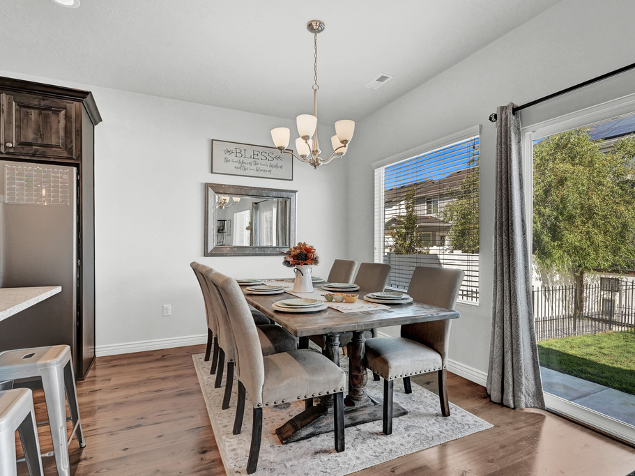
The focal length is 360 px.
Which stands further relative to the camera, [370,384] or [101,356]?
[101,356]

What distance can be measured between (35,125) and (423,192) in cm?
342

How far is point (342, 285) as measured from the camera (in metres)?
2.98

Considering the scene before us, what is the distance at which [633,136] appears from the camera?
2.11 meters

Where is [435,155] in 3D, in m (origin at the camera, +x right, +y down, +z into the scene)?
(1.13, -0.79, 3.47)

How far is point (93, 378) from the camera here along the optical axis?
2944 millimetres

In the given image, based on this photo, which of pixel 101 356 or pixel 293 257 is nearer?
pixel 293 257

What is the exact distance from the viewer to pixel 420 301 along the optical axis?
2.63 metres

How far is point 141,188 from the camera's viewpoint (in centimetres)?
371

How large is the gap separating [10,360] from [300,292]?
168 cm

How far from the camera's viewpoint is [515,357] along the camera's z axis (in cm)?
247

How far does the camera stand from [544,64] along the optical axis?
2.49 metres

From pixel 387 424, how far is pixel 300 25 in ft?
8.89

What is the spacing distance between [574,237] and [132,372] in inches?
141

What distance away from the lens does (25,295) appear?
1.77 m

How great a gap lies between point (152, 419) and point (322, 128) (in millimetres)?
3787

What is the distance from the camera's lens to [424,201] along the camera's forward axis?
11.9 ft

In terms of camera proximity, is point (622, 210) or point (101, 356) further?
point (101, 356)

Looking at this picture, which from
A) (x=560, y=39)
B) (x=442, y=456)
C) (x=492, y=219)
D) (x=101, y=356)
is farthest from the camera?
(x=101, y=356)

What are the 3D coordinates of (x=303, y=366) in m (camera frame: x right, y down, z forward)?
(-0.08, 0.69, 1.92)

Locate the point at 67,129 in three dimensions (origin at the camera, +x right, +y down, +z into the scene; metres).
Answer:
(-2.01, -0.88, 2.84)

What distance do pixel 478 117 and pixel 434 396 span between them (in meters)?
2.23

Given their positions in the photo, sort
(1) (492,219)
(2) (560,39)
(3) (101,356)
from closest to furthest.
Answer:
(2) (560,39), (1) (492,219), (3) (101,356)
